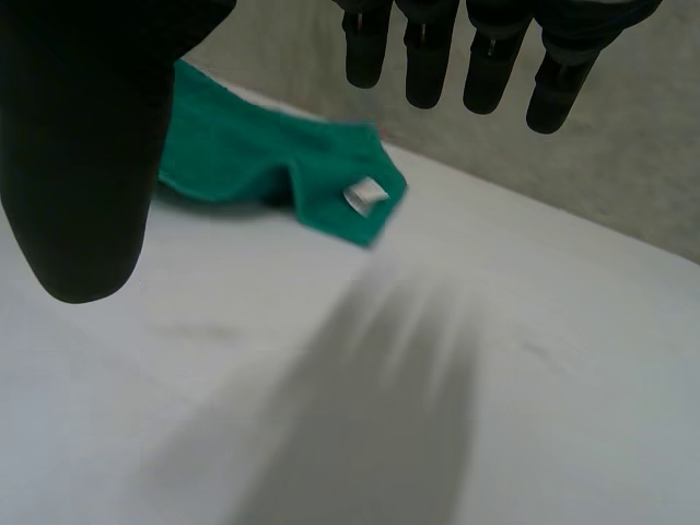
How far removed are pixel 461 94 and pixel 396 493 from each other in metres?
0.555

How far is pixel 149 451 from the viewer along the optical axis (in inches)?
6.23

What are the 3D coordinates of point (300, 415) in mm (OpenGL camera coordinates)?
(-20, -69, -189)

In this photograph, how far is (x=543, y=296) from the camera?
0.341 metres

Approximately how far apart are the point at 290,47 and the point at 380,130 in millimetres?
192

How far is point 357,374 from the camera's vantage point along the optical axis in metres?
0.218

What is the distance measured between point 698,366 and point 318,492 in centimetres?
31.9

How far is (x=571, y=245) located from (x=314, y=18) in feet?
1.584

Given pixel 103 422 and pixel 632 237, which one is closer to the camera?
pixel 103 422

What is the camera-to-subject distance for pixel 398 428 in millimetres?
198

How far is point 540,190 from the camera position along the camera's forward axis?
1.976ft

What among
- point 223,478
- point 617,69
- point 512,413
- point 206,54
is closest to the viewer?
point 223,478

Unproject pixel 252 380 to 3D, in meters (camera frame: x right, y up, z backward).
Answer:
(-0.043, -0.055, -0.197)

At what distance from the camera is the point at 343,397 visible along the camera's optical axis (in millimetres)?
204

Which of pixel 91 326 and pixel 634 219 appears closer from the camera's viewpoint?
pixel 91 326

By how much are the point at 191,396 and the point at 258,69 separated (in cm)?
64.7

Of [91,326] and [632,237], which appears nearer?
[91,326]

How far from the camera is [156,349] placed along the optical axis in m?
0.195

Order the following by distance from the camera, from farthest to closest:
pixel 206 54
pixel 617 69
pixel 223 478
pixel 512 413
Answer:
pixel 206 54, pixel 617 69, pixel 512 413, pixel 223 478

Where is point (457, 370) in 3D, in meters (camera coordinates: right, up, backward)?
(0.063, -0.063, -0.242)

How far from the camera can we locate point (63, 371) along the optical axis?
174mm

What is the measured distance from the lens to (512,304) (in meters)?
0.317

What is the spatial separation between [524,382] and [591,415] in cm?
4.1
